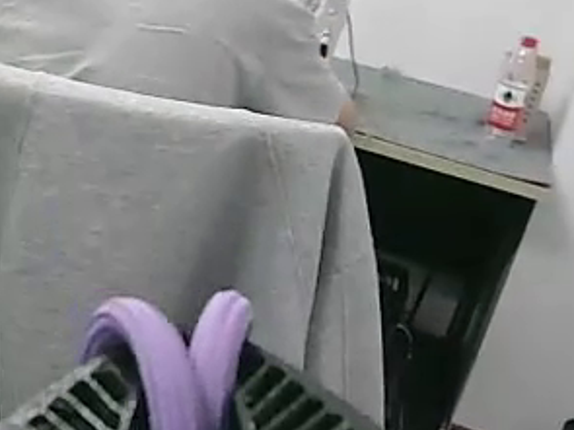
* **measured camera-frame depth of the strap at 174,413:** 0.109 metres
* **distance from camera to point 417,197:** 1.768 metres
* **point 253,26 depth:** 0.900 metres
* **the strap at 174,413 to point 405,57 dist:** 2.076 metres
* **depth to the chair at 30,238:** 0.715 metres
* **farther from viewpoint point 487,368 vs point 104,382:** point 487,368
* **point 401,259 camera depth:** 1.832 metres
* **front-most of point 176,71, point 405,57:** point 176,71
